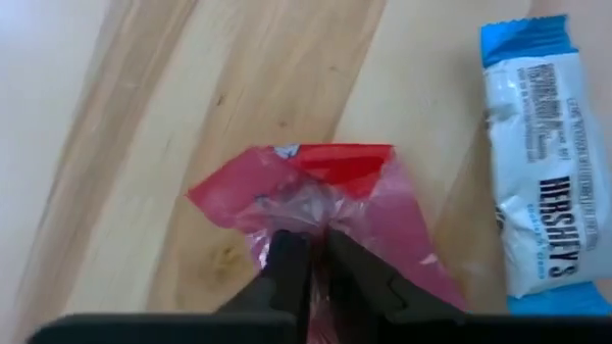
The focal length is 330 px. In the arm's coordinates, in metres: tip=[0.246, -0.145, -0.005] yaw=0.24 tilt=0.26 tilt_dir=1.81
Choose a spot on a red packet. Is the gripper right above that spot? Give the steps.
Red packet: pixel (315, 194)
Going straight down, the gripper lands at: (317, 241)
Gap right in the image: about -0.001 m
Gap up in the image: about 0.017 m
Image right, in the arm's axes = (cos(yaw), sin(yaw)) = (cos(0.24), sin(0.24)) = (0.971, 0.238)
Image up, in the arm's axes = (-sin(yaw), cos(yaw)) = (-0.238, 0.971)
Move = gap right * image right + gap up * image up = -0.001 * (0.971, 0.238) + 0.017 * (-0.238, 0.971) = (-0.005, 0.016) m
New position = tip + move = (0.246, -0.145) + (-0.005, 0.016) = (0.241, -0.129) m
Length of the move = sqrt((-0.005)^2 + 0.016^2) = 0.017 m
Lined up (within 0.02 m)? 0.017 < 0.02, so yes
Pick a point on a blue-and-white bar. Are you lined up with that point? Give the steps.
Blue-and-white bar: pixel (541, 184)
Going straight down, the gripper lands at: (317, 241)
Gap right in the image: about 0.064 m
Gap up in the image: about 0.020 m
Image right, in the arm's axes = (cos(yaw), sin(yaw)) = (cos(0.24), sin(0.24)) = (0.971, 0.238)
Image up, in the arm's axes = (-sin(yaw), cos(yaw)) = (-0.238, 0.971)
Move = gap right * image right + gap up * image up = 0.064 * (0.971, 0.238) + 0.020 * (-0.238, 0.971) = (0.057, 0.035) m
New position = tip + move = (0.246, -0.145) + (0.057, 0.035) = (0.303, -0.110) m
Length of the move = sqrt(0.057^2 + 0.035^2) = 0.067 m
Lined up (within 0.02 m)? 0.067 >= 0.02, so no
